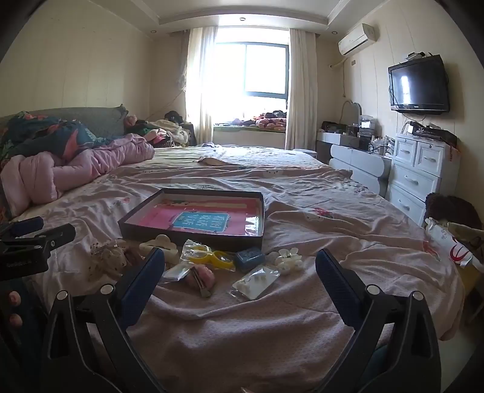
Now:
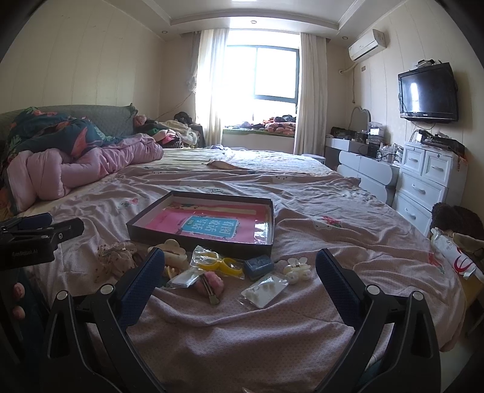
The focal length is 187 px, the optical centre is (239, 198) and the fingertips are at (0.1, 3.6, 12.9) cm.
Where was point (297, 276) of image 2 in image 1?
[288, 266]
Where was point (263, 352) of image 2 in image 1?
[256, 344]
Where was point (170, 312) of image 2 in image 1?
[161, 306]
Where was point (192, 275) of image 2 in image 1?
[183, 269]
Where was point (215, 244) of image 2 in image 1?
[205, 237]
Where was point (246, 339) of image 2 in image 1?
[238, 331]
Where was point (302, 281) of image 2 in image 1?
[294, 271]
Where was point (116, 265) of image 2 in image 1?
[108, 263]
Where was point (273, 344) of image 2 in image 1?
[266, 335]
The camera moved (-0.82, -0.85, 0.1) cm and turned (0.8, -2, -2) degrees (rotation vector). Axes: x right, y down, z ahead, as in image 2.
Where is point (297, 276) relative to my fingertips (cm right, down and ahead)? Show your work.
Same point in image 1: (288, 266)
Lens distortion: too large to triangulate
Depth ≈ 26.4 cm
Right of the camera ≈ 9.0 cm
Down from the camera ≈ 12.1 cm
From the fingertips = (right, down, depth) − fingertips = (9.0, 12.1, 26.4) − (0.1, 3.6, 12.9) = (8.9, 8.5, 13.5) cm
Between the fingers? no
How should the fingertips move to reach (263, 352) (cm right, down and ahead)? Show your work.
Same point in image 1: (256, 344)
Lens distortion: too large to triangulate
Depth ≈ 14.6 cm
Right of the camera ≈ 2.5 cm
Down from the camera ≈ 16.3 cm
From the fingertips = (right, down, depth) − fingertips = (2.5, 16.3, 14.6) − (0.1, 3.6, 12.9) = (2.4, 12.7, 1.7) cm
Between the fingers? no
